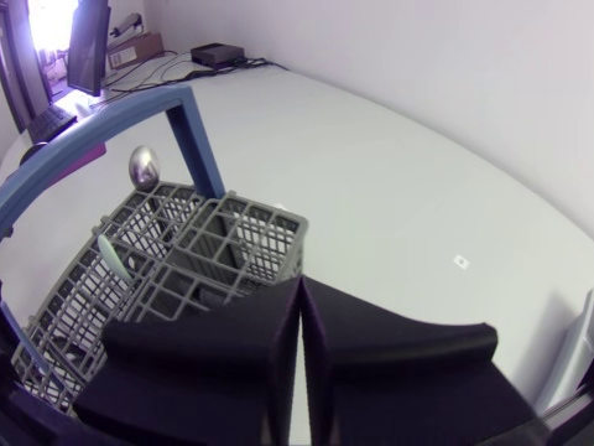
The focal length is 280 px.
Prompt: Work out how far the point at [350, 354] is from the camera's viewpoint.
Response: 4.1 centimeters

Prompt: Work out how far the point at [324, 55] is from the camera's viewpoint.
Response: 63.4 centimeters

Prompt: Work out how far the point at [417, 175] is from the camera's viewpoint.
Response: 40.1 centimeters

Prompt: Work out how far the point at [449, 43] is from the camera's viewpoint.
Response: 38.1 centimeters

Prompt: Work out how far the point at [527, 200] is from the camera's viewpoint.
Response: 36.0 centimeters

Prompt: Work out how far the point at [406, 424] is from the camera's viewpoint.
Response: 3.2 centimeters

